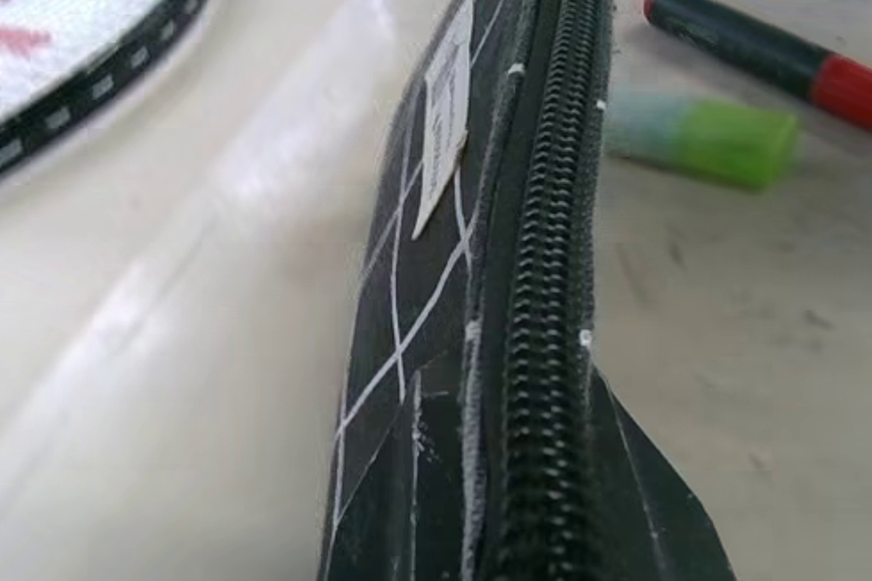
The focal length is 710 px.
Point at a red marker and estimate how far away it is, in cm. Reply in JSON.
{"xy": [799, 68], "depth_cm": 22.1}
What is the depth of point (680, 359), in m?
0.173
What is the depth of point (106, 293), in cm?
22.9
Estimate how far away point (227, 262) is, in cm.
22.7
